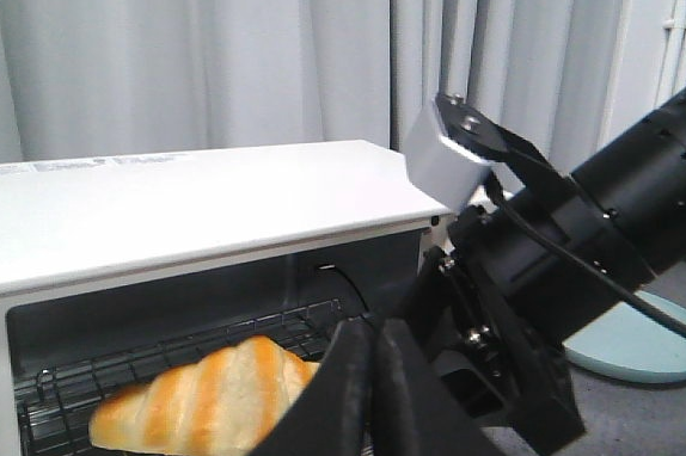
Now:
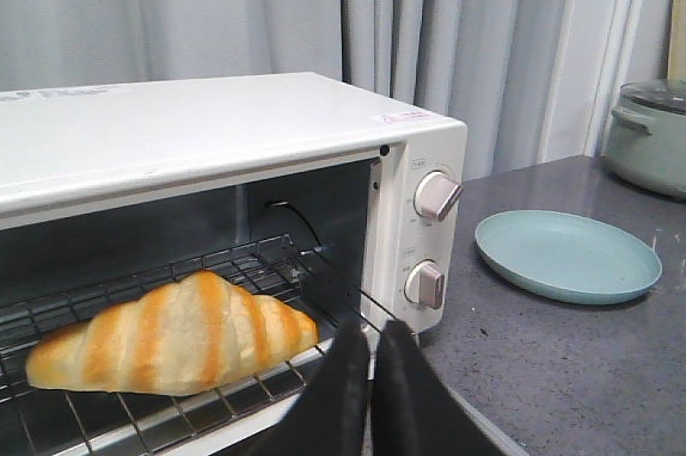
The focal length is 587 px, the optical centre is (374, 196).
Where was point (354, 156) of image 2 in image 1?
[404, 227]
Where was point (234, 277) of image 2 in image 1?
[284, 340]
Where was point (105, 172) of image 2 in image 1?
[176, 241]
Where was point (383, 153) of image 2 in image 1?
[433, 223]
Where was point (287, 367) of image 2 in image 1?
hidden
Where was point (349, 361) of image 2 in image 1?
on the gripper
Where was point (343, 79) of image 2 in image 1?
[391, 146]
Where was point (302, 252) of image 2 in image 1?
[350, 318]
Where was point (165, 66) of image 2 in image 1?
[225, 133]
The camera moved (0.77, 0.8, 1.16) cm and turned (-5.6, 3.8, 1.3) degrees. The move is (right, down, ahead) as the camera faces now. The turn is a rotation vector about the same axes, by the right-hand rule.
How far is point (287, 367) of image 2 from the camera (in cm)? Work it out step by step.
Same point in image 1: hidden, so can't triangulate
Depth ≈ 42.2 cm
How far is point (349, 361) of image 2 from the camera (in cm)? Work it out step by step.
Same point in image 1: it moves with the camera, so can't triangulate
Depth ≈ 9.3 cm
